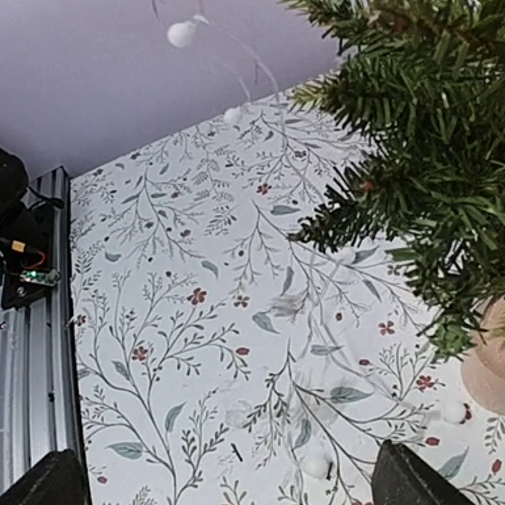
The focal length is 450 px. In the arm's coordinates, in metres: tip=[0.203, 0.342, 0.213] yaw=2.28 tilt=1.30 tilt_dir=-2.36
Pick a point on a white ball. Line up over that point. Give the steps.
White ball: pixel (451, 408)
Going straight down, the gripper lands: below the picture
Gap right in the picture ≈ 0.110 m
Gap up in the picture ≈ 0.091 m
Picture right, in the arm's axes = (cos(yaw), sin(yaw)) = (cos(2.28), sin(2.28)) = (-0.651, 0.759)
Picture up, in the arm's axes = (-sin(yaw), cos(yaw)) = (-0.759, -0.651)
Move = gap right · picture right + gap up · picture up = 0.110 · (-0.651, 0.759) + 0.091 · (-0.759, -0.651) = (-0.141, 0.024) m
New position = tip + move = (0.203, 0.342) + (-0.141, 0.024) = (0.062, 0.366) m
Distance to move = √((-0.141)² + 0.024²) = 0.143 m
Lined up to begin with (within 0.02 m)? 0.143 ≥ 0.02, so no
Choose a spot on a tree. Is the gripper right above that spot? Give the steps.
Tree: pixel (437, 89)
Going straight down, the gripper lands: below the picture
Gap right in the picture ≈ 0.083 m
Gap up in the picture ≈ 0.091 m
Picture right, in the arm's axes = (cos(yaw), sin(yaw)) = (cos(2.28), sin(2.28)) = (-0.651, 0.759)
Picture up, in the arm's axes = (-sin(yaw), cos(yaw)) = (-0.759, -0.651)
Move = gap right · picture right + gap up · picture up = 0.083 · (-0.651, 0.759) + 0.091 · (-0.759, -0.651) = (-0.123, 0.004) m
New position = tip + move = (0.203, 0.342) + (-0.123, 0.004) = (0.080, 0.346) m
Distance to move = √((-0.123)² + 0.004²) = 0.123 m
Lined up (within 0.02 m)? 0.123 ≥ 0.02, so no
